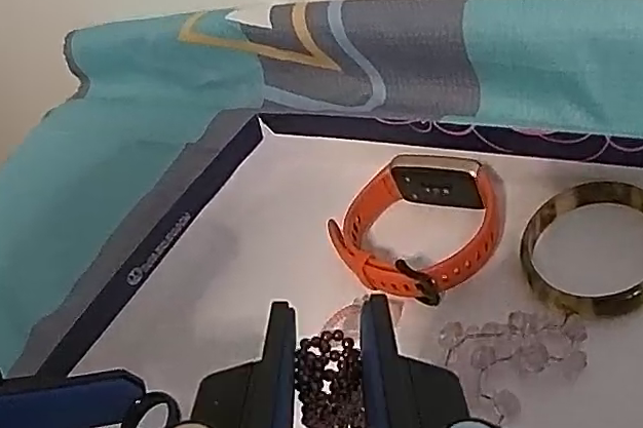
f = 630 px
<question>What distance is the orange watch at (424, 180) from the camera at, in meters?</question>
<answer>About 0.268 m from the camera.</answer>
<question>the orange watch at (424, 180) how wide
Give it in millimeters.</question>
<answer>roughly 68 mm</answer>
